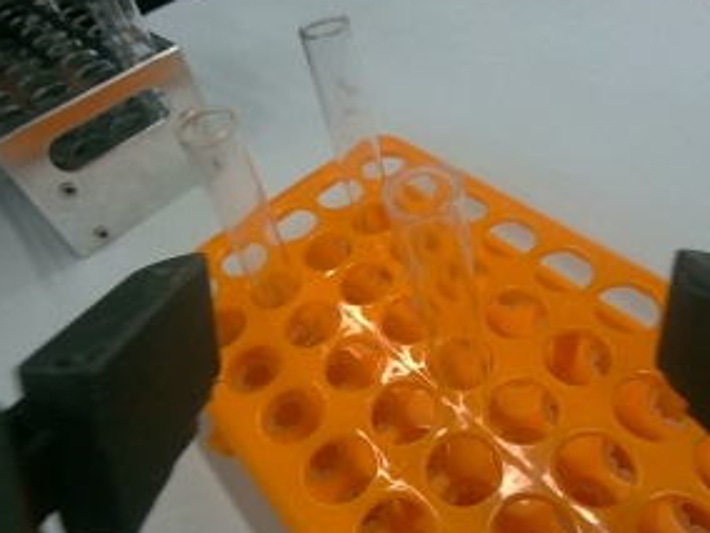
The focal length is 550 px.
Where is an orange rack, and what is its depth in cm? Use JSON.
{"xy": [541, 479], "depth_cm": 13.1}
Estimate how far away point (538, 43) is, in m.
0.356
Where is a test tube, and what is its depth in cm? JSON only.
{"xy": [211, 136], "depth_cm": 13.8}
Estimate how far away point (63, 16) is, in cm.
32.6
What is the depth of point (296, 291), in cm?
18.2
